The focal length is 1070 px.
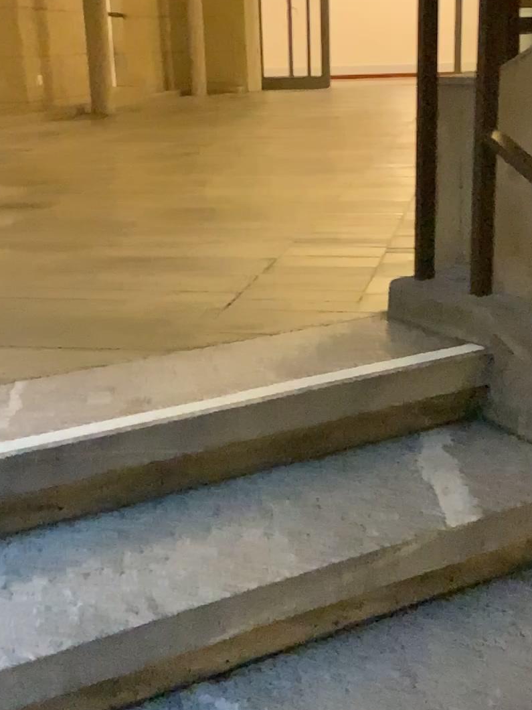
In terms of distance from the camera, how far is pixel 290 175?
4435mm

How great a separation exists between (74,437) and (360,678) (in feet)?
1.91

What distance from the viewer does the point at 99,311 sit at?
2.48 m

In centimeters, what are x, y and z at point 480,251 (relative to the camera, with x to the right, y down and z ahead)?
(45, -22, 221)

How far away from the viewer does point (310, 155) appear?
195 inches

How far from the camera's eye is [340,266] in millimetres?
2830

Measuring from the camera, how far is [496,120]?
6.91ft

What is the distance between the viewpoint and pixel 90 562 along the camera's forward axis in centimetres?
162

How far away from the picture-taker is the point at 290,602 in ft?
5.23

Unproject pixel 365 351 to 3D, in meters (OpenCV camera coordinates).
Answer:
(0.20, -0.01, 2.10)

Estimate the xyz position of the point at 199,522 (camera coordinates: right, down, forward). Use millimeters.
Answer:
(-106, 271, 1737)

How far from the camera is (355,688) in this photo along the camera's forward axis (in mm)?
1545

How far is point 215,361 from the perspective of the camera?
2069 millimetres

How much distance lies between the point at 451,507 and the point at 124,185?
2.93 meters
